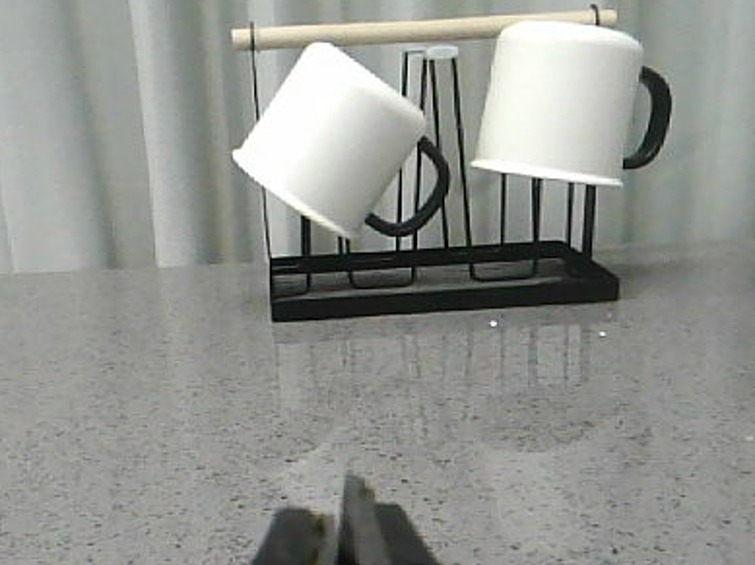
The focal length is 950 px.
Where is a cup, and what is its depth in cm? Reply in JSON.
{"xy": [563, 80], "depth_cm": 54.5}
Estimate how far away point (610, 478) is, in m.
0.383
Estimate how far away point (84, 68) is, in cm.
75.4
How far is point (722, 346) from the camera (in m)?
0.532
